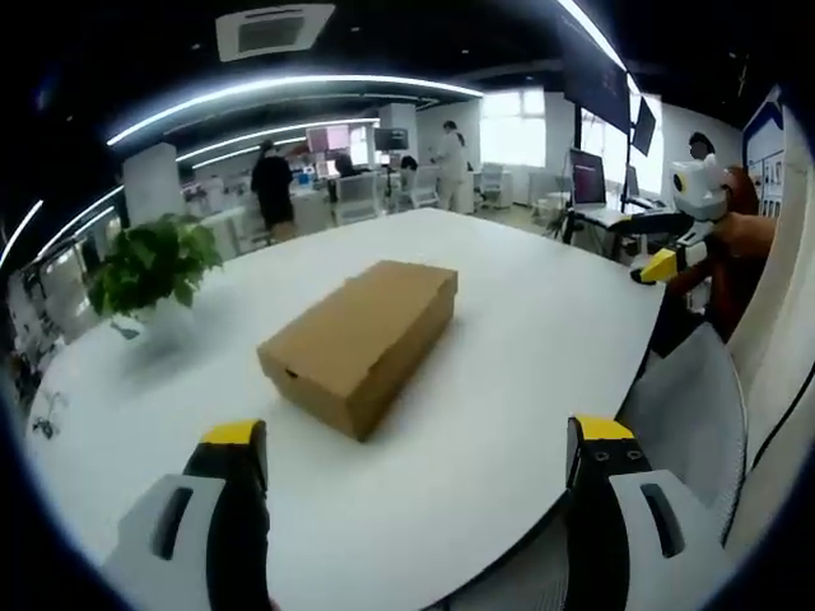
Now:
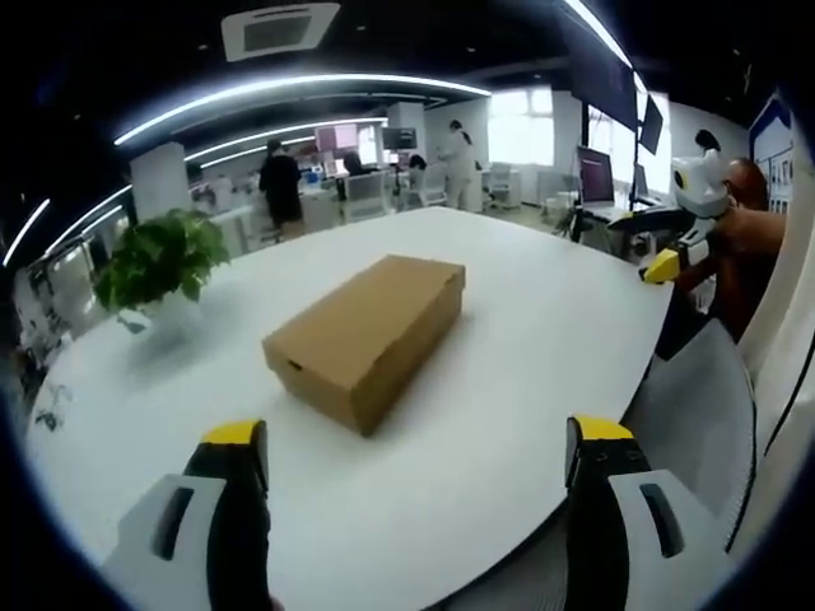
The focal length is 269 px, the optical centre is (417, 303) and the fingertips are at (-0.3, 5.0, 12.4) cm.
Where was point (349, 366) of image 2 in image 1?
[344, 373]
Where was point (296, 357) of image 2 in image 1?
[291, 365]
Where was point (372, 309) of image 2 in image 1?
[366, 316]
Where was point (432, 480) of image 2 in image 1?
[428, 483]
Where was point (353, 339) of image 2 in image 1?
[348, 346]
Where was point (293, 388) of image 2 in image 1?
[289, 395]
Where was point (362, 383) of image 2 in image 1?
[357, 390]
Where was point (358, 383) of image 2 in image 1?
[353, 390]
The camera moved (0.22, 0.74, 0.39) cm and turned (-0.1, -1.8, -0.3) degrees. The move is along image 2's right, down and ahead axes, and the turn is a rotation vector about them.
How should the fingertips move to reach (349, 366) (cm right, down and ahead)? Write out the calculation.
Same point in image 1: (344, 373)
Lens distortion: small
Corrected for the turn = (344, 373) rotated by (0.1, 1.8, 0.3) degrees = (353, 372)
Shift in y = 372 − 366 = 6 px, too small to triangulate
Estimated depth ≈ 25.8 cm
Right of the camera ≈ -6.8 cm
Down from the camera ≈ 6.3 cm
Offset = (right, down, depth) − fingertips = (-6.8, 6.3, 25.8) − (-0.3, 5.0, 12.4) = (-6.5, 1.3, 13.4) cm
Is that point where the fingertips would close? no
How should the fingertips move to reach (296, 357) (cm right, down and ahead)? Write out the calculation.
Same point in image 1: (291, 365)
Lens distortion: small
Corrected for the turn = (291, 365) rotated by (0.1, 1.8, 0.3) degrees = (301, 363)
Shift in y = 363 − 357 = 6 px, too small to triangulate
Estimated depth ≈ 27.0 cm
Right of the camera ≈ -13.3 cm
Down from the camera ≈ 5.9 cm
Offset = (right, down, depth) − fingertips = (-13.3, 5.9, 27.0) − (-0.3, 5.0, 12.4) = (-13.0, 0.9, 14.6) cm
Is that point where the fingertips would close? no
